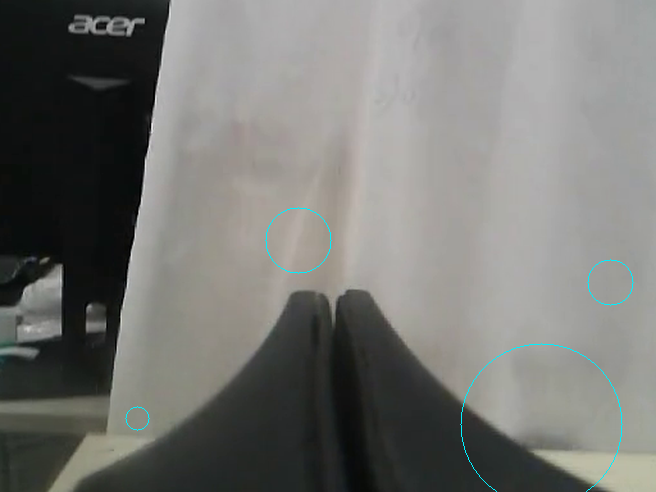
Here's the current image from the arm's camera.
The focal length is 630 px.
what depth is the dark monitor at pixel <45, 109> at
Approximately 84.1 cm.
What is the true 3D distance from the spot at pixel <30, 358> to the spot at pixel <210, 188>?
Best guess: 45.0 cm.
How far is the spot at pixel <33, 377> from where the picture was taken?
Looks like 84.9 cm.
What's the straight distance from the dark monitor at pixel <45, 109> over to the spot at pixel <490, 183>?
It comes to 58.7 cm.
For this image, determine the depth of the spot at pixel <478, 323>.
It's roughly 72.9 cm from the lens.
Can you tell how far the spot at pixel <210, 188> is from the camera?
It's about 63.8 cm away.
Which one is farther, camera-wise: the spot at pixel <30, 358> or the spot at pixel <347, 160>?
That would be the spot at pixel <30, 358>.
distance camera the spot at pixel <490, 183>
Looks like 68.3 cm.
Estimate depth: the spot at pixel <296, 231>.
The depth is 64.9 cm.
